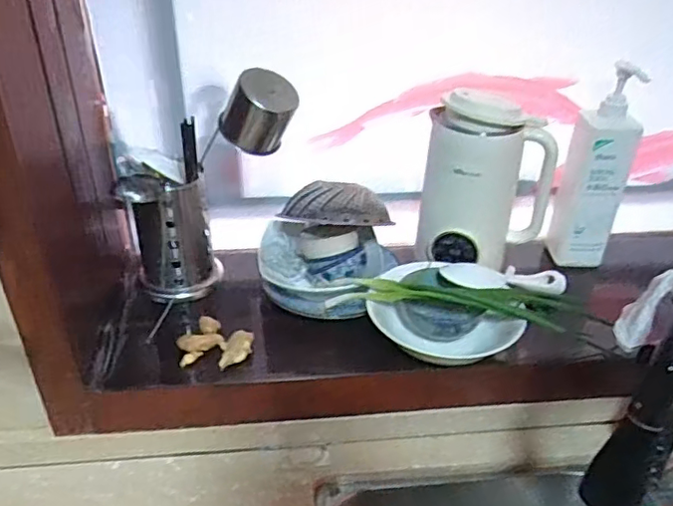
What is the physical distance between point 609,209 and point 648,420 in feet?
1.42

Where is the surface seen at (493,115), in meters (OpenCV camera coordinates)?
(0.190, -0.167, 0.728)

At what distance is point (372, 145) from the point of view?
0.83 meters

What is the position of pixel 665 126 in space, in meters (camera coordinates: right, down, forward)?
(0.490, -0.189, 0.894)

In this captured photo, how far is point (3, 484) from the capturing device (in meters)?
0.70

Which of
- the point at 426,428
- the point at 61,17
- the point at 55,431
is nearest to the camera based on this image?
the point at 61,17

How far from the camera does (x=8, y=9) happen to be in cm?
50.5

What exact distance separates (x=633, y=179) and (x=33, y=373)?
0.87 m

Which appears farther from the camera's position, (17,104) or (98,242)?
(98,242)

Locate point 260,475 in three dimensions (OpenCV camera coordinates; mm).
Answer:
(-92, 268, 722)

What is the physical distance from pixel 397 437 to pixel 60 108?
0.55 meters

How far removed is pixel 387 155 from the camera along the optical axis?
0.83 metres

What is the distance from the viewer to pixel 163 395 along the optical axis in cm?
69.3

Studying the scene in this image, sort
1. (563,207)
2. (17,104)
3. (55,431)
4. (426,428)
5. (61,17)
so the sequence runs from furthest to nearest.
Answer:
(563,207) → (426,428) → (55,431) → (61,17) → (17,104)

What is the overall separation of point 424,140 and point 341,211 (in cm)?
16.0

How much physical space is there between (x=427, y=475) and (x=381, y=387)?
0.12 metres

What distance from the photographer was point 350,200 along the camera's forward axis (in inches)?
29.54

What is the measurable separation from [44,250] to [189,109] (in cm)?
28.5

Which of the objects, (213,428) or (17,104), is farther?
(213,428)

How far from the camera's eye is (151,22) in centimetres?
73.0

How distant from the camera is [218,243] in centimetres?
109.6

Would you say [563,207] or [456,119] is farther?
[563,207]

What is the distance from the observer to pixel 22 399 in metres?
0.68
